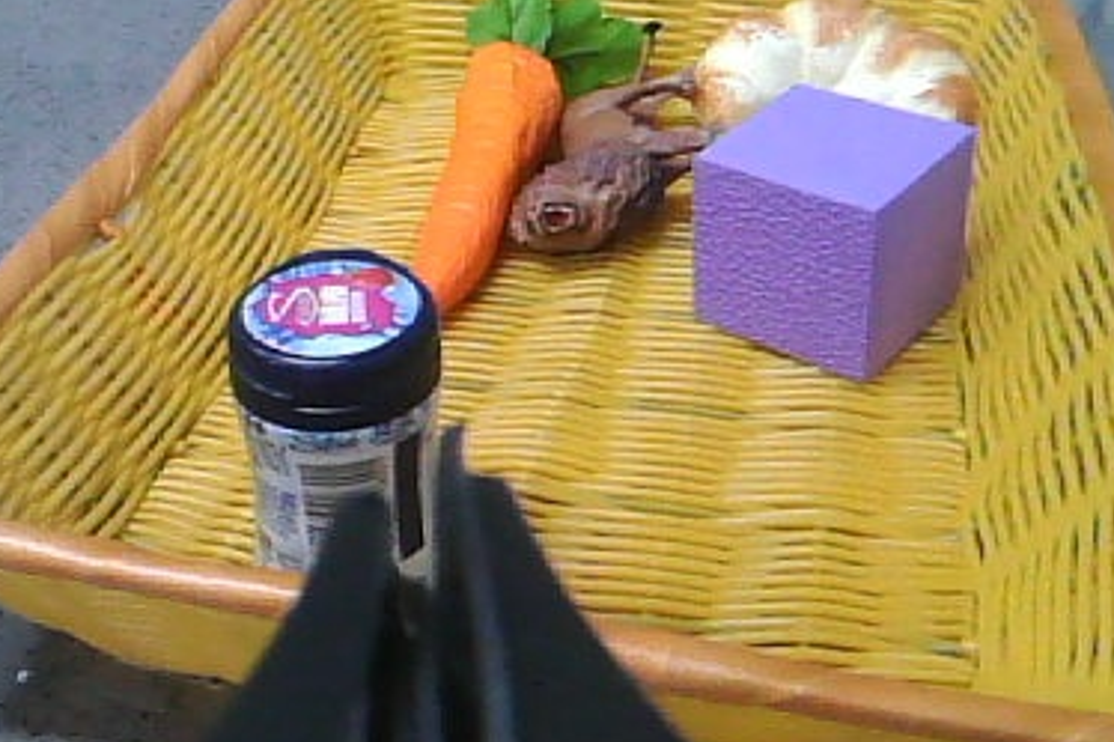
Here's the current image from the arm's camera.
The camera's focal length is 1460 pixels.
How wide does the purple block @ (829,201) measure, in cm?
Something like 8.6 centimeters.

